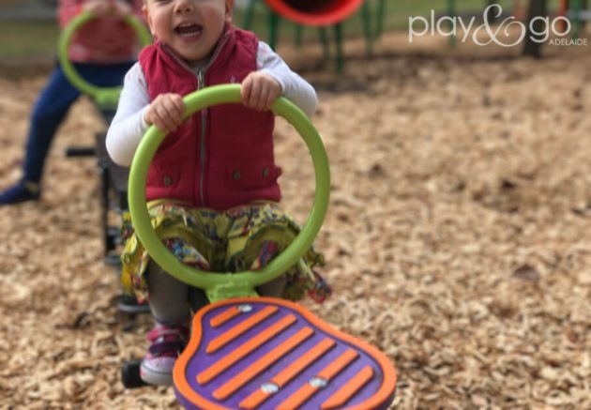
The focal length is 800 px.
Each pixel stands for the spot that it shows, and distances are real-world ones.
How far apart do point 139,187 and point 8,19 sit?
29.9ft

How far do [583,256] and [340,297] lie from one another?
1052 mm

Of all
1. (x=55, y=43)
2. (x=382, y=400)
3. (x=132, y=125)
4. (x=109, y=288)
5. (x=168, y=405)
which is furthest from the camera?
(x=55, y=43)

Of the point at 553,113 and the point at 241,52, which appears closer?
the point at 241,52

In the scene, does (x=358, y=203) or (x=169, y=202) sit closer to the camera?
(x=169, y=202)

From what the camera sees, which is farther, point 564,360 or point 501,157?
point 501,157

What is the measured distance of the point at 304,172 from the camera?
4387mm

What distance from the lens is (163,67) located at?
1.86m

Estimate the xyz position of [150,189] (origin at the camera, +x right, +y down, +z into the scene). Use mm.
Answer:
(-346, -38, 1916)

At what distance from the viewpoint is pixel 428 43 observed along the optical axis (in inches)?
343

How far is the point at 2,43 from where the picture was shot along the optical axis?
846cm

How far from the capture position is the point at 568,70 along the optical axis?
6.58 meters

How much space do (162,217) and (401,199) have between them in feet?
7.41

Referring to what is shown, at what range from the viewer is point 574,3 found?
9422mm

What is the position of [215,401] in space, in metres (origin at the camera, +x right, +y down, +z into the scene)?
(-0.15, 0.36, 1.47)

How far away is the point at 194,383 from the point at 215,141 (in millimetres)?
595

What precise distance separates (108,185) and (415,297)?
1.24 meters

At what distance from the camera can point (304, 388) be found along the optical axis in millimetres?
1509

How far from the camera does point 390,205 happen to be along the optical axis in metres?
3.86

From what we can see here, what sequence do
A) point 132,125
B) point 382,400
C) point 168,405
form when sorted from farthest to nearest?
1. point 168,405
2. point 132,125
3. point 382,400

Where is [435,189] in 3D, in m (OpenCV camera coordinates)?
(0.71, -0.08, 4.05)

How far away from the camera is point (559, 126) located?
499 cm

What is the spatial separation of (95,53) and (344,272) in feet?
5.28
